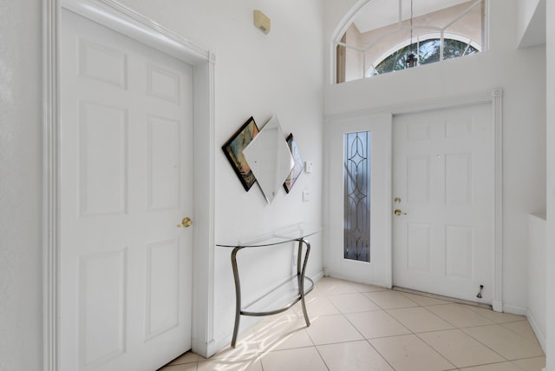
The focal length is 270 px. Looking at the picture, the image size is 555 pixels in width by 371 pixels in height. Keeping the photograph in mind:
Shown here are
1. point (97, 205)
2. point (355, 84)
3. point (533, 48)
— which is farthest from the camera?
point (355, 84)

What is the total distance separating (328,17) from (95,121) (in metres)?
3.16

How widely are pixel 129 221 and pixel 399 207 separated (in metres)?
2.71

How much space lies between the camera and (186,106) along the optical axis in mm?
1868

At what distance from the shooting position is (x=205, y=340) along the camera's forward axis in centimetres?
186

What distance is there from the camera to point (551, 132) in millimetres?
1516

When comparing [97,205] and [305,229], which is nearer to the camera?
[97,205]

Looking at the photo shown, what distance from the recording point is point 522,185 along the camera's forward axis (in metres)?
2.40

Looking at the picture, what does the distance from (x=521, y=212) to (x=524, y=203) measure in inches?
3.1

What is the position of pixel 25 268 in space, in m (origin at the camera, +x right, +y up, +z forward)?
(-1.00, -0.33, 1.08)

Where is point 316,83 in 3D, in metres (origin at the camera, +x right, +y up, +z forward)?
(0.48, 1.25, 3.33)

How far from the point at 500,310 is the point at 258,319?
2211mm

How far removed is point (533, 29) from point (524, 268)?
1968 mm

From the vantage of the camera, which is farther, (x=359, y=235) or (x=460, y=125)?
(x=359, y=235)

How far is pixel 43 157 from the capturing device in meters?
1.11

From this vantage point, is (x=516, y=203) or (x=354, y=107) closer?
(x=516, y=203)

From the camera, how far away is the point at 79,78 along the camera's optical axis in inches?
52.4

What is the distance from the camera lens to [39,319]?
111cm

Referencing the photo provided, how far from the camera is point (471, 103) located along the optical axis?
267 cm

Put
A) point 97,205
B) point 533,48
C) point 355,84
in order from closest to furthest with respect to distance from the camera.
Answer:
point 97,205 < point 533,48 < point 355,84

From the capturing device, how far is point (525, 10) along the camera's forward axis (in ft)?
7.05

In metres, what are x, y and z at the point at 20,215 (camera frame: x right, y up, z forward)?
(-1.00, -0.12, 1.06)

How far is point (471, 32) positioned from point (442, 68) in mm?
449
